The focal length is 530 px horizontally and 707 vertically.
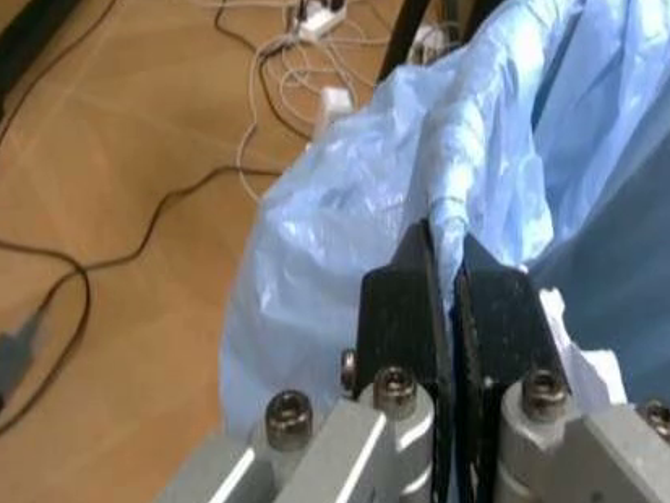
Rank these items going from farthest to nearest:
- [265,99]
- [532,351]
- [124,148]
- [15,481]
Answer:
1. [265,99]
2. [124,148]
3. [15,481]
4. [532,351]

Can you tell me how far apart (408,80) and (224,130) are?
1.248 metres

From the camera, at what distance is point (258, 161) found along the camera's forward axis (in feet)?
4.343

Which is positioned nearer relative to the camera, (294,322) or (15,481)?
(294,322)

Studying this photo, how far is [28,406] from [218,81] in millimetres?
799

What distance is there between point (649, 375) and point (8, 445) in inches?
36.28

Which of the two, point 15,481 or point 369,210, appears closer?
point 369,210

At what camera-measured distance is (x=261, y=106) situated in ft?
4.748

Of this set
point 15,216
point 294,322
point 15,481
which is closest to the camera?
point 294,322

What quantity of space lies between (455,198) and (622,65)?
92 millimetres

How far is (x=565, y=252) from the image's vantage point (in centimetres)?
21.4

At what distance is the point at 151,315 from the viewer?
1.030m

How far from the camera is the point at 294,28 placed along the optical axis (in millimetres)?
1684

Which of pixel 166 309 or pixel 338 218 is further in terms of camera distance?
pixel 166 309

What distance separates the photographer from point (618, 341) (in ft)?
0.757

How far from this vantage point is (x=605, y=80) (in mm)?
165

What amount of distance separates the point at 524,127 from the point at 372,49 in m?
1.660

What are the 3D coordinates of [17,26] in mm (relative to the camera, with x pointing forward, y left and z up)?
(1286, 727, 388)

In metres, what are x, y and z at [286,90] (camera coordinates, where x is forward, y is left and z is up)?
(1.509, 0.133, 0.343)

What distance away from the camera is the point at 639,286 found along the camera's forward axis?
0.215m

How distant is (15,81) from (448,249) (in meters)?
1.411

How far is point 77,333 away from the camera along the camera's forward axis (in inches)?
38.61

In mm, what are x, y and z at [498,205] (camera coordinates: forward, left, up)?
(149, -48, 10)
